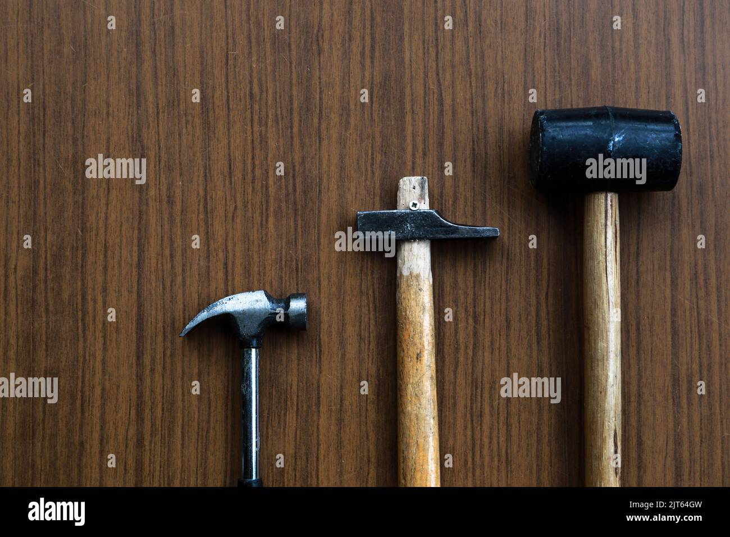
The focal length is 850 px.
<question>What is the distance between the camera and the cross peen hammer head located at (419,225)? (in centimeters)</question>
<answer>68.1</answer>
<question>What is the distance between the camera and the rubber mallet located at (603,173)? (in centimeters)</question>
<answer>65.6</answer>
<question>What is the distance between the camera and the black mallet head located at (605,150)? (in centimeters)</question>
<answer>65.3</answer>
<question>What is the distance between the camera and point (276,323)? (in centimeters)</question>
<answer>69.1</answer>
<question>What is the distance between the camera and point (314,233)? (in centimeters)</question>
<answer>71.4</answer>
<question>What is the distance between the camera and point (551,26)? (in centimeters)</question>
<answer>71.6</answer>
